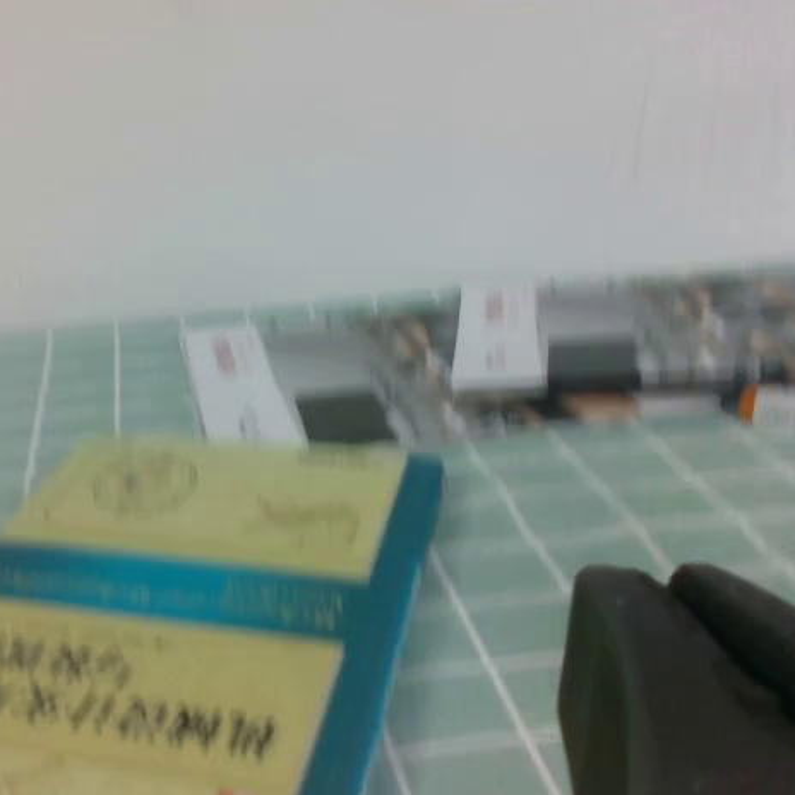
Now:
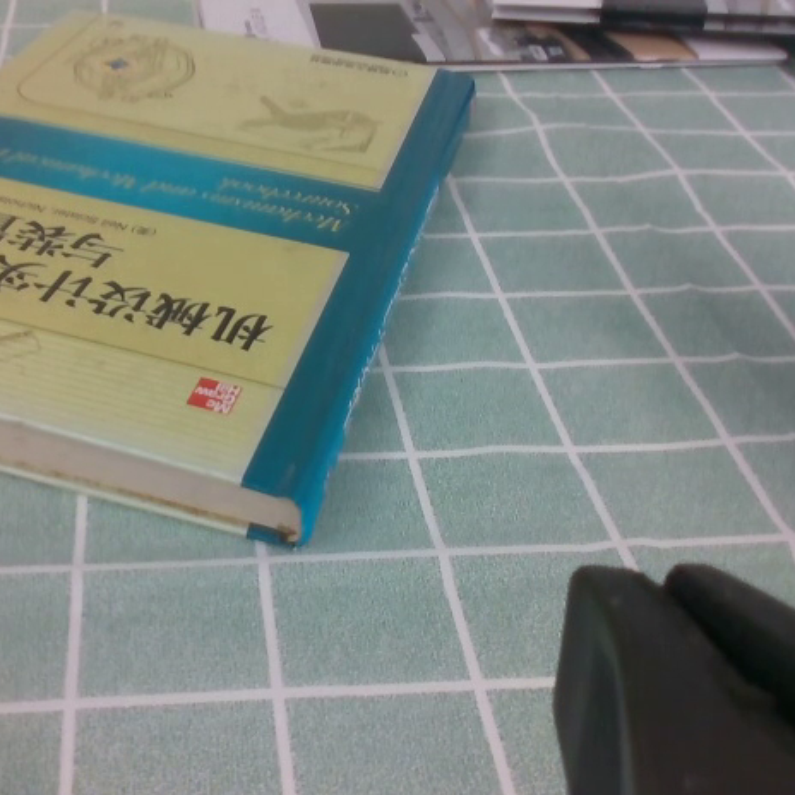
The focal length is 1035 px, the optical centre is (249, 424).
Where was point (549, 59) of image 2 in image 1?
[507, 425]
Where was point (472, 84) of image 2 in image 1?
[440, 464]
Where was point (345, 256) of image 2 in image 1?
[340, 648]
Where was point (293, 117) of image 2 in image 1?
[286, 514]
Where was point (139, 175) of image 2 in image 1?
[154, 587]
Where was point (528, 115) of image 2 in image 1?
[495, 482]
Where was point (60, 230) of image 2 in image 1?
[86, 651]
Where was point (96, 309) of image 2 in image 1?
[121, 729]
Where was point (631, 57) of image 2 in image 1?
[581, 416]
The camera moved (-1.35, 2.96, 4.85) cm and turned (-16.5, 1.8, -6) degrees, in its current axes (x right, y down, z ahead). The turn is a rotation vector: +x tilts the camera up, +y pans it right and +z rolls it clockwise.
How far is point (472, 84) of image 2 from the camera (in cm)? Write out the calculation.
In image 1: (440, 464)
Lens distortion: small
Corrected for the turn = (440, 464) rotated by (16.5, -1.8, 6) degrees = (422, 180)
Disparity in y = 180 − 84 = 96 px
Pixels from centre = 180 − 424 = -244 px
Depth = (focal length × move down − pixels from centre × move ahead) ÷ disparity = (1035 × 2.96 − (-244) × 4.85) ÷ 96 = (3063.6 − (-1183.4)) ÷ 96 = 4247 ÷ 96 = 44.2 cm
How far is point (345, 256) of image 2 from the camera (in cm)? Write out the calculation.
In image 1: (340, 648)
Lens distortion: small
Corrected for the turn = (340, 648) rotated by (16.5, -1.8, 6) degrees = (298, 353)
Disparity in y = 353 − 256 = 97 px
Pixels from centre = 353 − 424 = -71 px
Depth = (focal length × move down − pixels from centre × move ahead) ÷ disparity = (1035 × 2.96 − (-71) × 4.85) ÷ 97 = (3063.6 − (-344.35)) ÷ 97 = 3407.95 ÷ 97 = 35.1 cm
